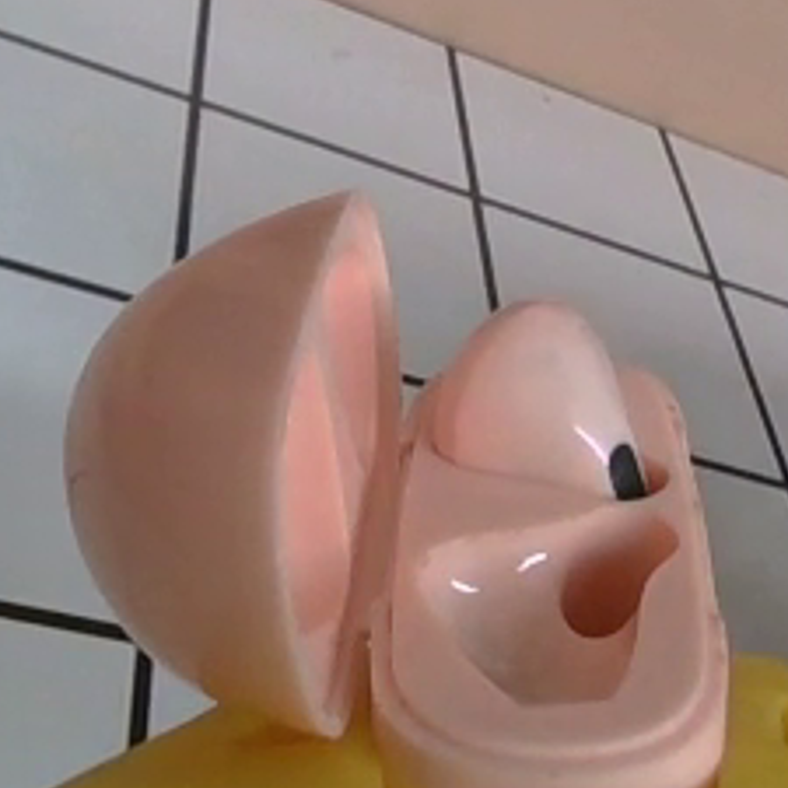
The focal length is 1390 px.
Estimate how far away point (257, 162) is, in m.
0.43
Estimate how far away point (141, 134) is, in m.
0.41
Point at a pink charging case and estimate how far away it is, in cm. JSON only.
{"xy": [320, 555], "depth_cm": 7.5}
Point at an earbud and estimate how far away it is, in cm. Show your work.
Location: (530, 408)
Endpoints: (445, 372), (626, 410)
Apparent span = √((626 - 445)² + (410 - 372)²) = 185 px
Actual span ≈ 1.3 cm
Depth = focal length · actual span / apparent span = 1390 · 1.3 / 185 = 9.8 cm
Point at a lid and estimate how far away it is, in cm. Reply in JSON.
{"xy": [236, 415], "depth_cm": 7.2}
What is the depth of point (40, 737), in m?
0.26
